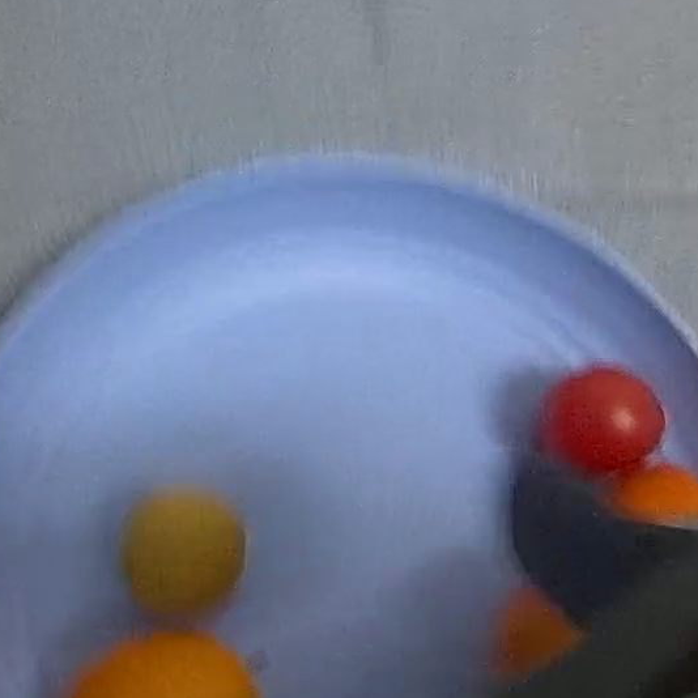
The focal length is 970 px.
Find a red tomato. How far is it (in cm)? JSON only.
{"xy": [600, 417], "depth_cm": 21.0}
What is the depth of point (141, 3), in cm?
29.2
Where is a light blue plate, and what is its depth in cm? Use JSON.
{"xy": [343, 269], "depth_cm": 24.0}
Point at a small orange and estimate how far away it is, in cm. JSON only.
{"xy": [162, 682], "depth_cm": 17.1}
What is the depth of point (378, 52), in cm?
29.1
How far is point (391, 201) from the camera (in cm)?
24.0
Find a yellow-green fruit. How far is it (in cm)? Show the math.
Position in the image: (182, 552)
Opposite edges: (119, 558), (245, 558)
Span in the image = 245 - 119 = 126 px
Actual span ≈ 2.7 cm
Depth = focal length · actual span / span in the image = 970 · 2.7 / 126 = 20.8 cm
